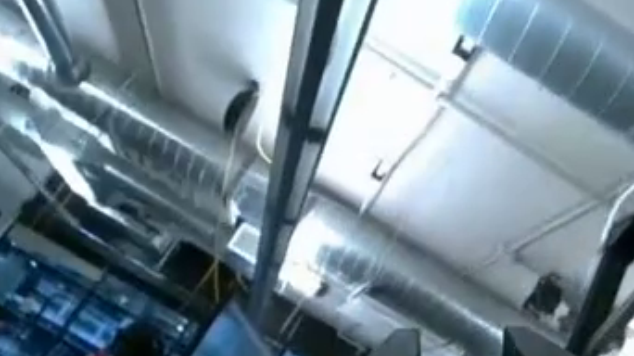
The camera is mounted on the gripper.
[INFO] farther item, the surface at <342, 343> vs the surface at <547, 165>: surface at <342, 343>
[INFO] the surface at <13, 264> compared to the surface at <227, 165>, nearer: surface at <227, 165>
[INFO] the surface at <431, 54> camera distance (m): 2.37
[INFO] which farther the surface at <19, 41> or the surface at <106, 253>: surface at <106, 253>
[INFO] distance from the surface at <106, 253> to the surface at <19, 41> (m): 1.90
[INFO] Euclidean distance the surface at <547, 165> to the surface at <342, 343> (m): 2.57
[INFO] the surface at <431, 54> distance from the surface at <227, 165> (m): 1.42
